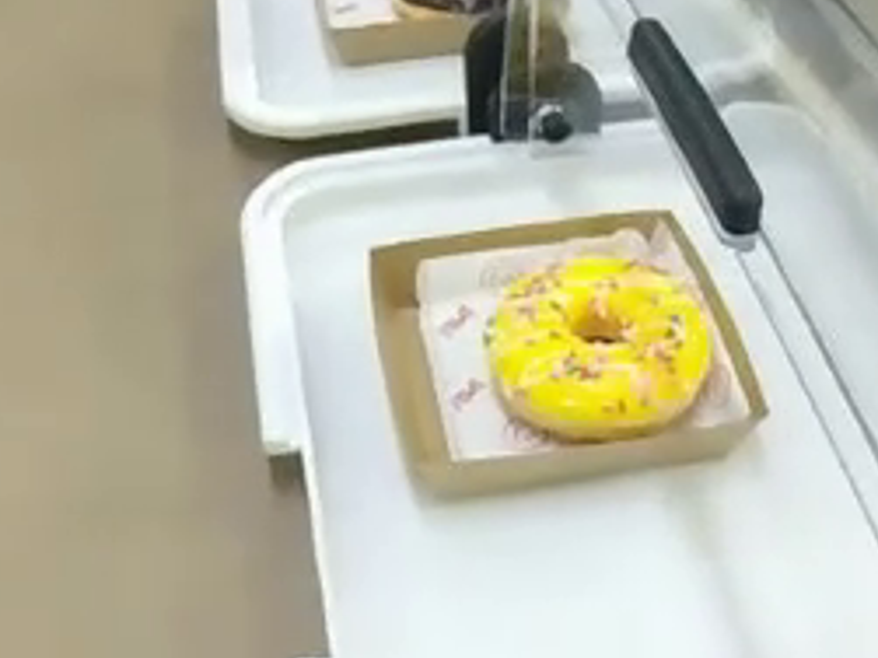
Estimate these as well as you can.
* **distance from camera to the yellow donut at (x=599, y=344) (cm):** 51.4
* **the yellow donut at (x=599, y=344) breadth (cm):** 9.2
